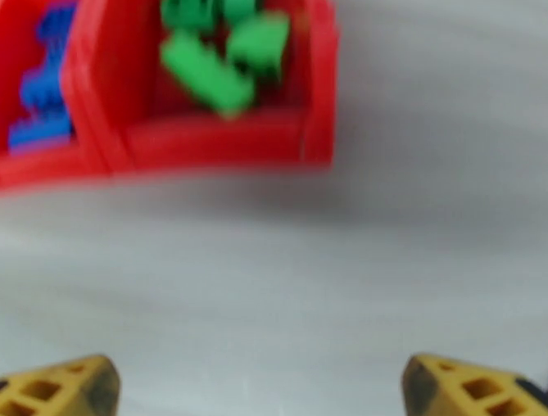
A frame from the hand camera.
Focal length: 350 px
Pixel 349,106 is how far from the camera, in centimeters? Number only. 20
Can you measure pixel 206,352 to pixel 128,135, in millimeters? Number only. 133
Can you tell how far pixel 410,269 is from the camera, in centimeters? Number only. 19
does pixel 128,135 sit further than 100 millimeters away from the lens yep
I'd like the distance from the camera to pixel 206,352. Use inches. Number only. 8
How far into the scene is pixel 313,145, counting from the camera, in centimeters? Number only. 16
